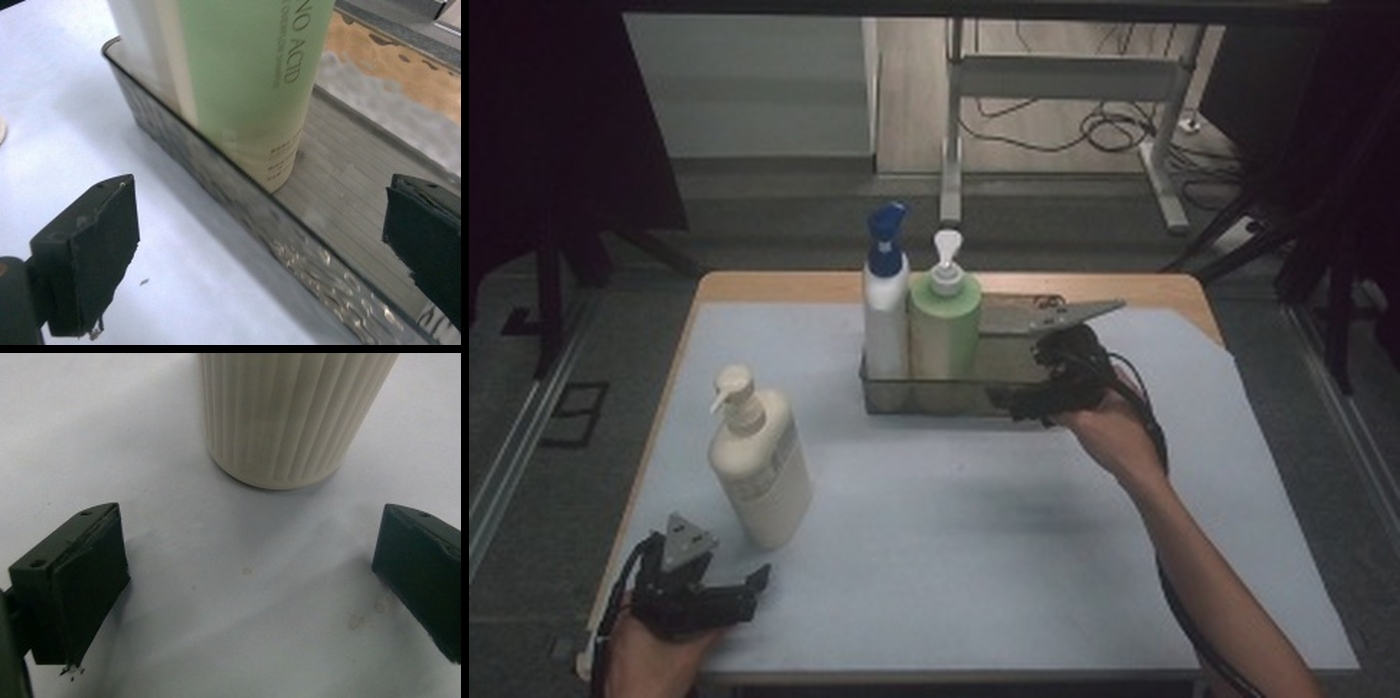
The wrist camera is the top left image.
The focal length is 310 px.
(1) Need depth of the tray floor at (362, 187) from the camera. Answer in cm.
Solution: About 23.6 centimetres.
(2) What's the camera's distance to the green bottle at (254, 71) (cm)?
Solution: About 12.9 centimetres.
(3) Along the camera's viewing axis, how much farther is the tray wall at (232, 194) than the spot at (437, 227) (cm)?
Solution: About 11.8 centimetres.
